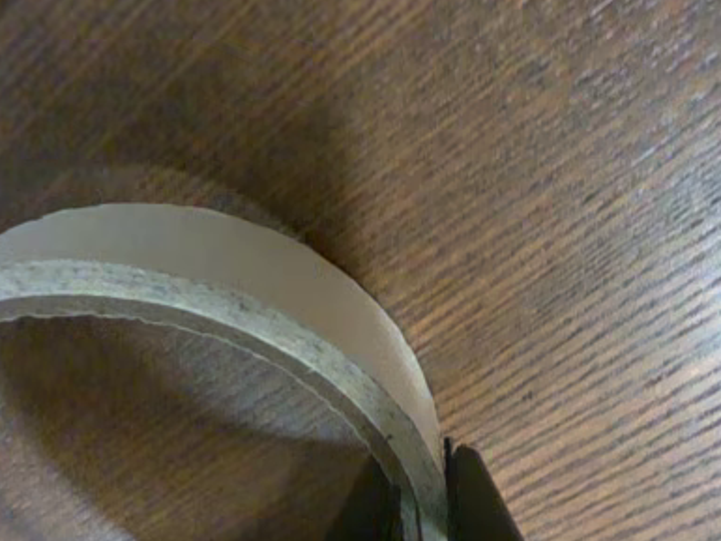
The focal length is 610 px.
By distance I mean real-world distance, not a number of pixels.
> distance from the spot at [648, 437] to the spot at [564, 416]? No need to be exact. Reply in plain English.
That's roughly 15 millimetres.
> distance from the spot at [180, 47] to the spot at [720, 277]? No need to be exact. Reply in plain English.
That's roughly 86 millimetres.
> distance from the spot at [461, 158] to the spot at [605, 107]? No need to be exact. Reply in plain English.
That's roughly 21 millimetres.
> Is the spot at [461, 158] less than 200 millimetres out from the lens? Reply YES or NO.
YES
> The spot at [564, 416] is how far from the camera? No need to be exact. Reply in plain English.
Its depth is about 98 millimetres.
> Tell me how far into the scene the spot at [180, 47] sits, measured from the camera. No need to be exact. Reply in plain English.
Close to 89 millimetres.
